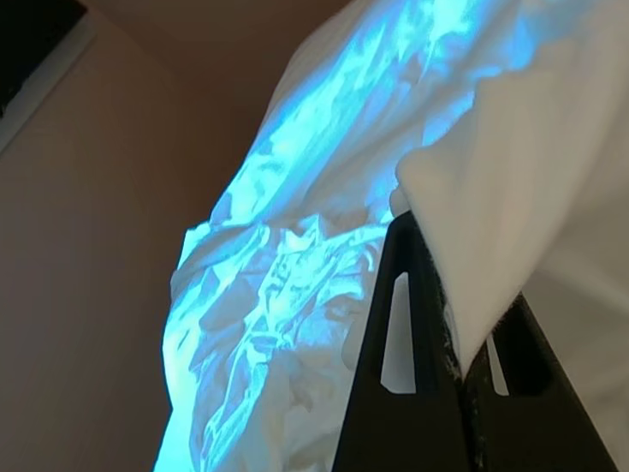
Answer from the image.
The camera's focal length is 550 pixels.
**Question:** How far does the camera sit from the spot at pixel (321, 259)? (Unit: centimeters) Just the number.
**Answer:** 95.3

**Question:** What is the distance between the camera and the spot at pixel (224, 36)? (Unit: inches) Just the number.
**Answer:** 101.9

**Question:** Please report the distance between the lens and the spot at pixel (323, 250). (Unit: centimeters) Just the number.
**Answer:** 97.2

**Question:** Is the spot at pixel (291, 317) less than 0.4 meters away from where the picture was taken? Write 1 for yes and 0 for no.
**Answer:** 0

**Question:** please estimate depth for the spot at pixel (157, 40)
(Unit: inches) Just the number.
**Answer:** 104.3

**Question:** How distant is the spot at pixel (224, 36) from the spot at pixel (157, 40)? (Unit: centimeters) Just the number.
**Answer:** 30.5

